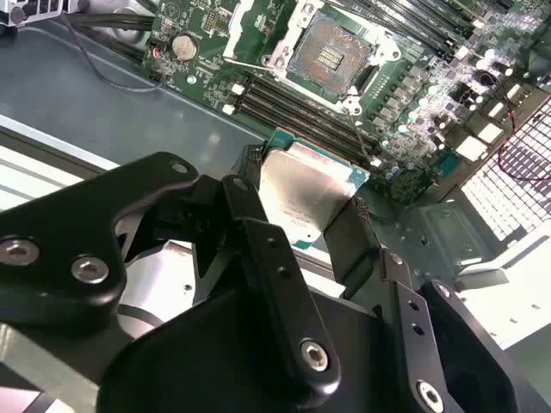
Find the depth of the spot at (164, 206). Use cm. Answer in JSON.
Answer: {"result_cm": 10.4}
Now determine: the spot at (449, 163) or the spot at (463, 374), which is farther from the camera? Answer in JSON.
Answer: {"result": "spot at (449, 163)"}
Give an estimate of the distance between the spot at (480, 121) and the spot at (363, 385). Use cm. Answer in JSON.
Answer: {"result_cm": 30.6}
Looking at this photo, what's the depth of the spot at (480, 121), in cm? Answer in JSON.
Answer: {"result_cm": 30.3}
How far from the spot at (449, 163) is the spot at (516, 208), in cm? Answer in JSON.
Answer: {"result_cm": 9.0}
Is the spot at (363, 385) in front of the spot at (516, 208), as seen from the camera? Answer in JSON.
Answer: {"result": true}
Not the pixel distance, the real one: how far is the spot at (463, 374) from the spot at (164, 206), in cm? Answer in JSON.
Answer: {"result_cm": 10.2}
